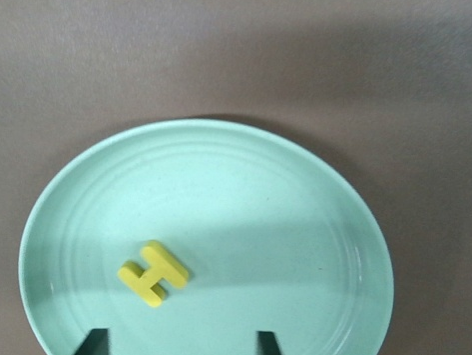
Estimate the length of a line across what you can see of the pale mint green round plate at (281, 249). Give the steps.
Real size: about 19.5 cm
Opposite edges: (40, 342), (367, 207)
Size in pixels = sqrt((367 - 40)^2 + (342 - 207)^2) = 354 px
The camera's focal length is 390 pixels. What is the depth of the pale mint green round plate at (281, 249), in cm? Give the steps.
Depth = focal length * real size / size in pixels = 390 * 19.5 / 354 = 21.5 cm
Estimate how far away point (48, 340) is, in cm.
22.8
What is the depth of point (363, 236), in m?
0.19
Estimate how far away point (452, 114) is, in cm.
18.5
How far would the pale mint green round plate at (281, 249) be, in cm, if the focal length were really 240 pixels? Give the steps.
Depth = focal length * real size / size in pixels = 240 * 19.5 / 354 = 13.2 cm
